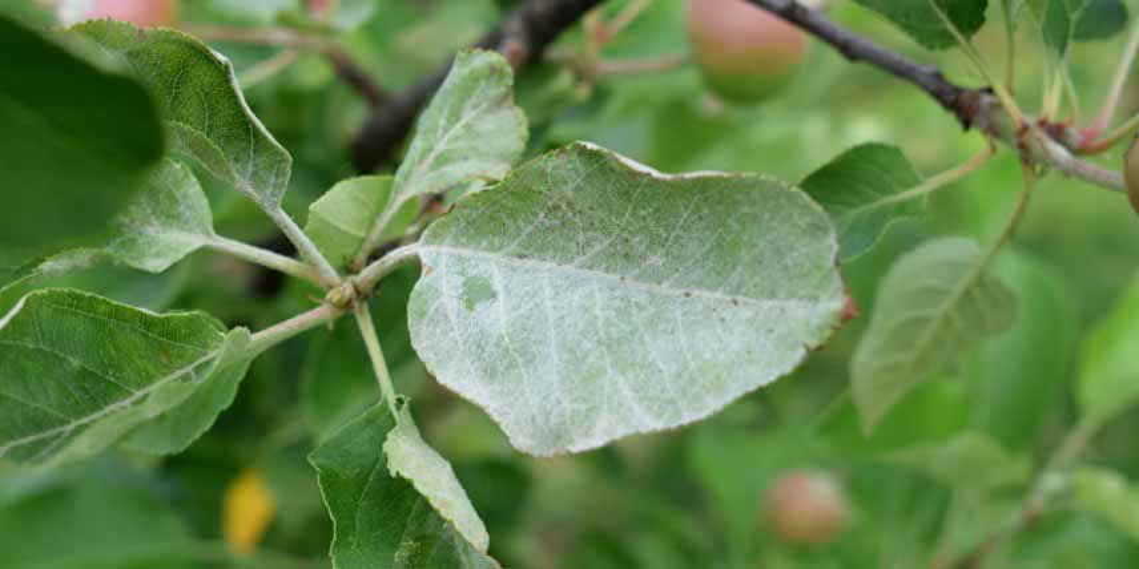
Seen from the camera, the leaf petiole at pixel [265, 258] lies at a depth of 11.9 inches.
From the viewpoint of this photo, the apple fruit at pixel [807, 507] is 24.4 inches away.
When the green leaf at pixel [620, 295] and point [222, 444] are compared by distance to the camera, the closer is the green leaf at pixel [620, 295].
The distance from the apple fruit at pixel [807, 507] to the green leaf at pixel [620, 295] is 14.0 inches.
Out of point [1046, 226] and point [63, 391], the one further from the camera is point [1046, 226].
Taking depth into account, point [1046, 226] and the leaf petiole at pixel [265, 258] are 23.9 inches apart.
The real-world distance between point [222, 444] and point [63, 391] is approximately 10.2 inches.
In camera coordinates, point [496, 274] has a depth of 11.4 inches.
